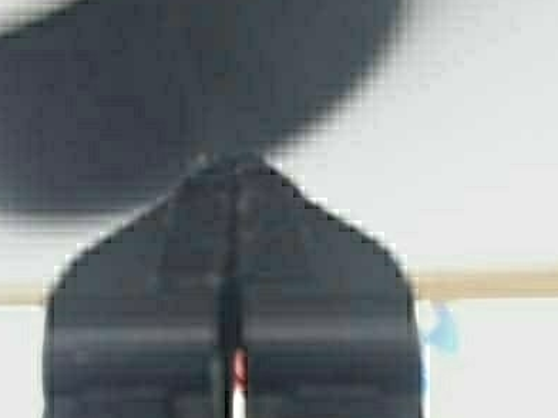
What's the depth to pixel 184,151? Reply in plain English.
289 millimetres from the camera.
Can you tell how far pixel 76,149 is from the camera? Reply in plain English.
Roughly 288 millimetres from the viewpoint.
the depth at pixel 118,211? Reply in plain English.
313 millimetres from the camera.
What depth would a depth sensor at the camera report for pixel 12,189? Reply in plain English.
309 millimetres from the camera.
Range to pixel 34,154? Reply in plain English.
Maybe 291 millimetres.
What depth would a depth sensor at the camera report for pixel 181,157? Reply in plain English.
That's 291 millimetres.
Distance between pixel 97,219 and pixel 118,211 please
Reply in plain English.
I'd say 11 millimetres.
